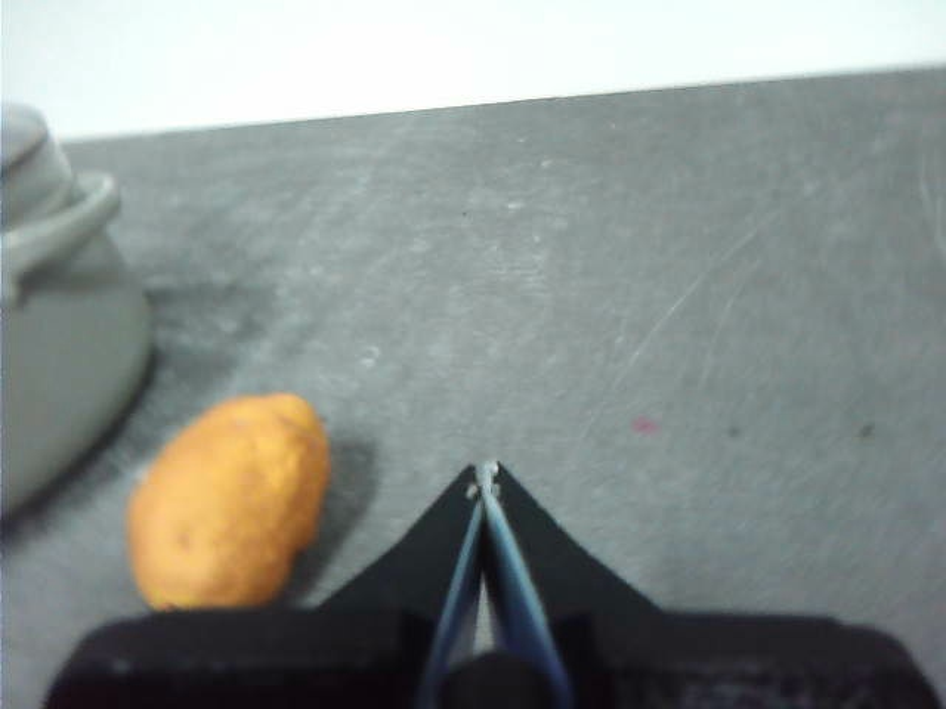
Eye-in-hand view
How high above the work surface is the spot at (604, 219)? 0.0 cm
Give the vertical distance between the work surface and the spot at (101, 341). 5.7 cm
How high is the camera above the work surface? 21.3 cm
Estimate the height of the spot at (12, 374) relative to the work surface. 7.2 cm
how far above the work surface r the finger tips 11.4 cm
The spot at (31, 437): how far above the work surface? 4.4 cm
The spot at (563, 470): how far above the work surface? 0.0 cm
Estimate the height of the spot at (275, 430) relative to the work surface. 5.1 cm
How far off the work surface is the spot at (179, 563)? 4.1 cm
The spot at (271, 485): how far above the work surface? 4.3 cm
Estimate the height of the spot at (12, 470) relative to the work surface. 3.6 cm
